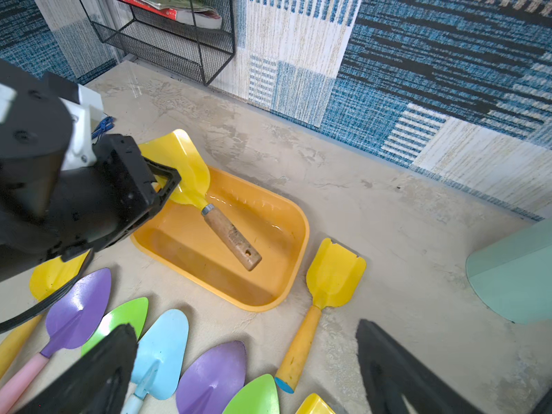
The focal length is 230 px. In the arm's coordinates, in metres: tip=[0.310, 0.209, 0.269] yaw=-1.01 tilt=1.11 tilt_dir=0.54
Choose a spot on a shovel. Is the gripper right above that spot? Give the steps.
Shovel: at (229, 236)
Where the gripper would land: (236, 375)
Error right in the image: about -0.013 m
Error up in the image: about 0.124 m
Image right, in the arm's axes = (cos(yaw), sin(yaw)) = (cos(-1.01), sin(-1.01)) = (0.532, -0.847)
Image up, in the arm's axes = (-sin(yaw), cos(yaw)) = (0.847, 0.532)
Move = error right * image right + error up * image up = -0.013 * (0.532, -0.847) + 0.124 * (0.847, 0.532) = (0.098, 0.077) m
Target = tip + move = (0.310, 0.209) + (0.098, 0.077) = (0.408, 0.286) m
Length of the move = sqrt(0.098^2 + 0.077^2) = 0.125 m
Lined up (within 0.02 m)? 0.125 >= 0.02, so no
